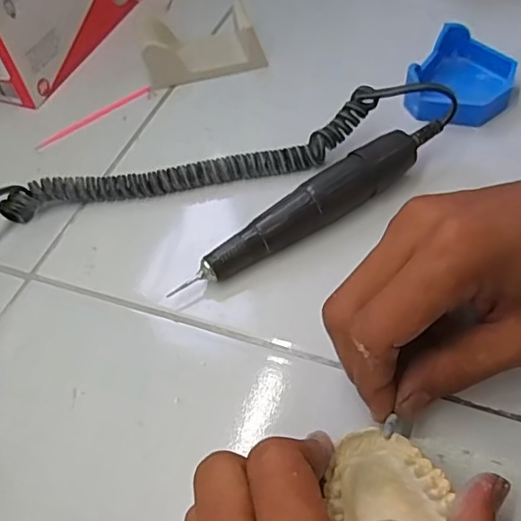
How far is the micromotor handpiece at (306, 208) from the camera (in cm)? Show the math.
Endpoints: (166, 297), (447, 121)
Physical size ≈ 19.3 cm
Apparent size = √((447 - 166)² + (297 - 121)²) = 332 px
Focal length ≈ 540 px
Distance = focal length × physical size / apparent size = 540 × 19.3 / 332 = 31.4 cm
